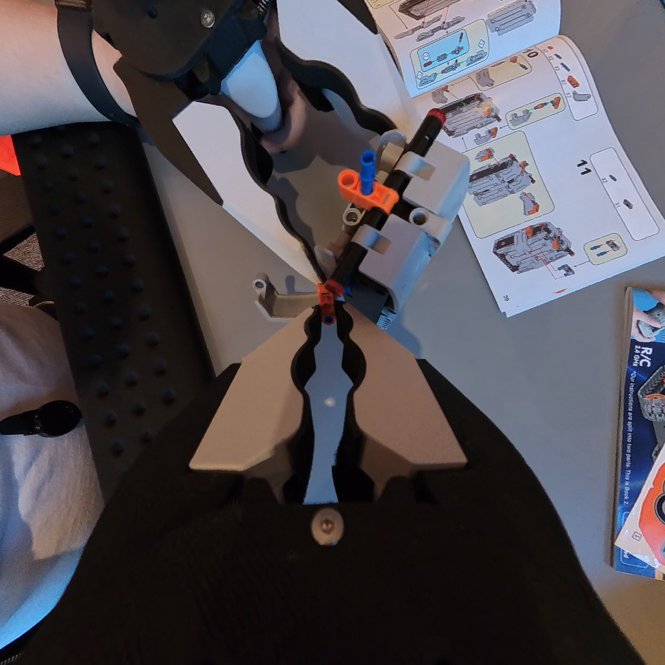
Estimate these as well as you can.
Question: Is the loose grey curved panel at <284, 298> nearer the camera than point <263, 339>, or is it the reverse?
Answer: the loose grey curved panel at <284, 298>

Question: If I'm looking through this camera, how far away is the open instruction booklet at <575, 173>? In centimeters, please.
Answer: 20.4 centimeters

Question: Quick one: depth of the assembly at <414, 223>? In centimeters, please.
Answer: 10.5 centimeters

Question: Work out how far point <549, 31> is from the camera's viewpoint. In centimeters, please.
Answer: 21.2 centimeters

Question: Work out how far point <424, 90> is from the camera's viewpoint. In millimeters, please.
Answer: 220 millimeters

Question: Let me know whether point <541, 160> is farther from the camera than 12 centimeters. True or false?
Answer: true

